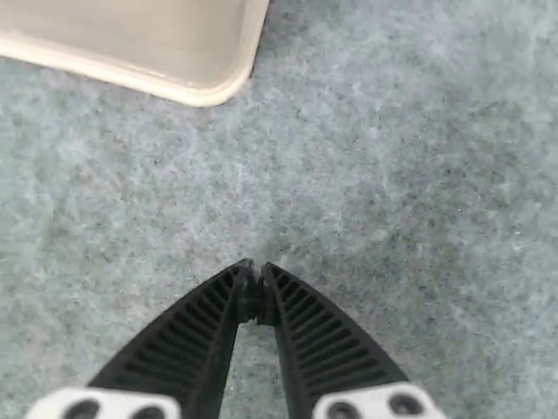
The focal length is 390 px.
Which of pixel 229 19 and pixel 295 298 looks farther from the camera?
pixel 229 19

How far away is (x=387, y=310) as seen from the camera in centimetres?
13.7

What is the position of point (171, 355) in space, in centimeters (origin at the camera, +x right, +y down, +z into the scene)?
(-2.6, 3.2, 8.7)

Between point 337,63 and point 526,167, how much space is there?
0.080 m

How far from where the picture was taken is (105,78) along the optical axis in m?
0.132

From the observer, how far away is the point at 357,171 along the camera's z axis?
140 millimetres

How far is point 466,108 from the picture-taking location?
5.74 inches

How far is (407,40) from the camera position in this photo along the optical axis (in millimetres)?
146

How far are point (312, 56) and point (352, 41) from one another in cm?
1.6

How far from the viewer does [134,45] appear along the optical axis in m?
0.136

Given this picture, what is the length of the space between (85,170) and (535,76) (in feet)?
0.548

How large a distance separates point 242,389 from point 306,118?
9.5cm

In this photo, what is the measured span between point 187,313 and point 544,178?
0.444 ft

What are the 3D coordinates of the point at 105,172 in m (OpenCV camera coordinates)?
(-0.061, -0.013, 0.132)

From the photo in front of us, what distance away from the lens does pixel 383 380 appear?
3.21 inches

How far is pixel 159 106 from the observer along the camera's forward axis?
0.135m

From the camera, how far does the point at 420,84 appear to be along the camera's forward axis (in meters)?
0.145

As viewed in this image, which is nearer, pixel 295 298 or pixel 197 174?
pixel 295 298

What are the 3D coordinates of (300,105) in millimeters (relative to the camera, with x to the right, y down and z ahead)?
(5, -37, 140)

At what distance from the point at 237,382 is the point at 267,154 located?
78mm

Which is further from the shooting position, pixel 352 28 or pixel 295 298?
pixel 352 28
